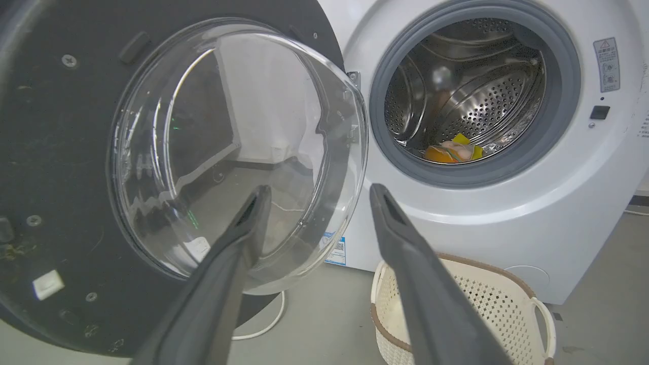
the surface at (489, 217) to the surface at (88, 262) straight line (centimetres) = 62.0
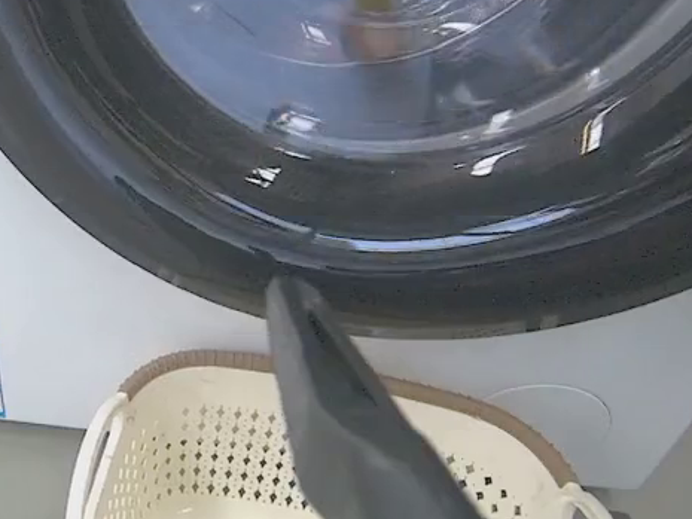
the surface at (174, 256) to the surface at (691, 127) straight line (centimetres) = 27.3
